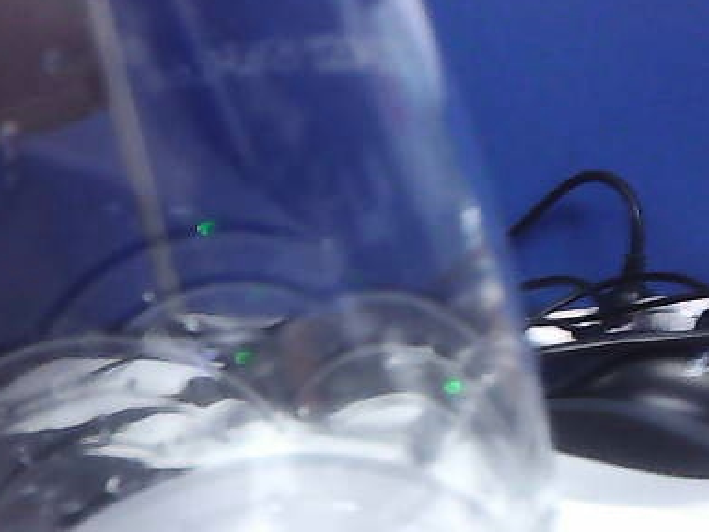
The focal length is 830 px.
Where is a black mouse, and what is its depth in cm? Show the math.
Pixel: (676, 413)
Edge pixels: (662, 352), (662, 472)
Size in the image = 472 − 352 = 120 px
True size ≈ 4.2 cm
Depth = focal length × true size ÷ size in the image = 830 × 4.2 ÷ 120 = 29.1 cm
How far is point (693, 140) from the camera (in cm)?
45.9
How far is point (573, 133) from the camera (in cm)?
50.1
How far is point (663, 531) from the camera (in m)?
0.275
